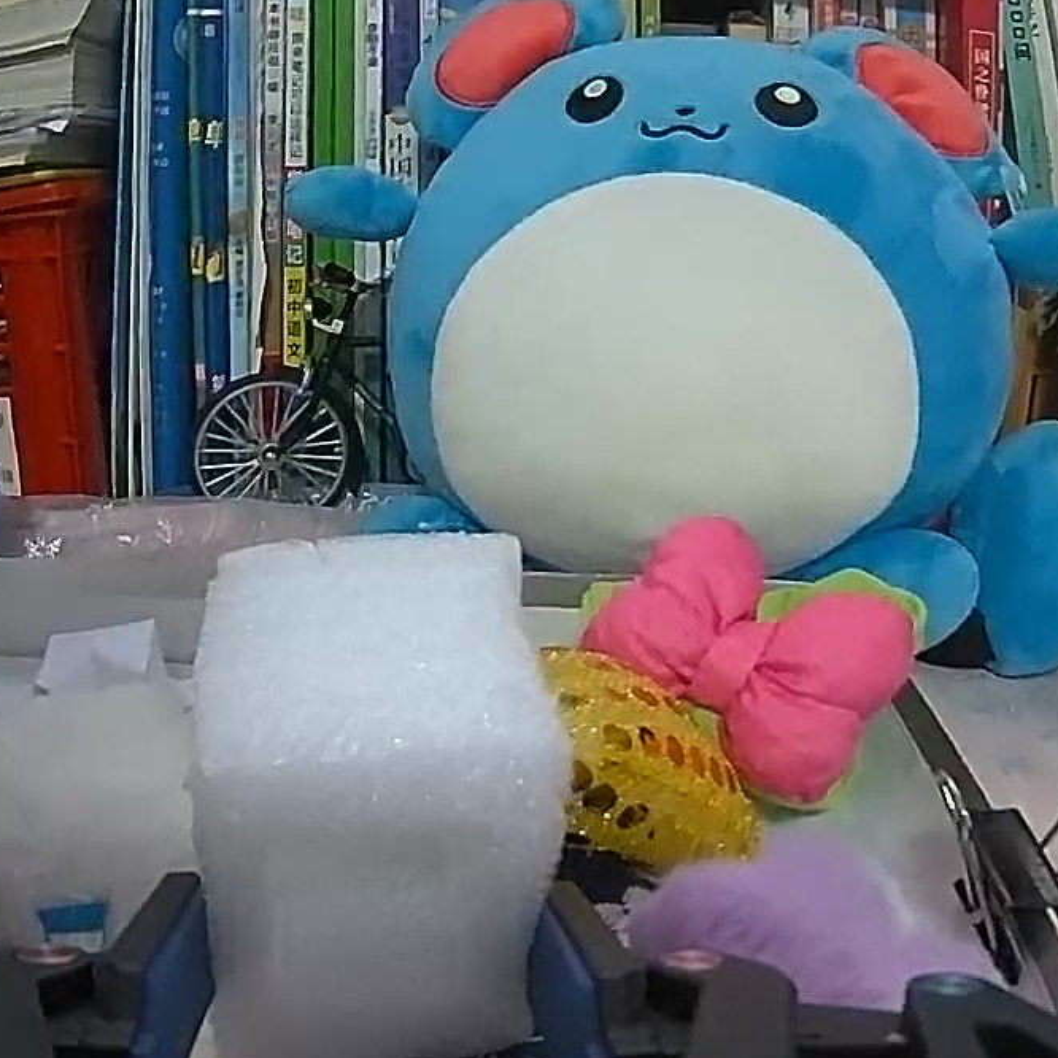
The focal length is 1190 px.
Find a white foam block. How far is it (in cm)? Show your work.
Position in the image: (378, 793)
Endpoints: (194, 808), (564, 800)
Apparent size = sqrt((564 - 194)^2 + (808 - 800)^2) = 370 px
Physical size: about 4.0 cm
Distance = focal length * physical size / apparent size = 1190 * 4.0 / 370 = 12.9 cm
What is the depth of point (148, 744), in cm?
23.3
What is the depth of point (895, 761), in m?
0.258
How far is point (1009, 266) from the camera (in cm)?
31.0
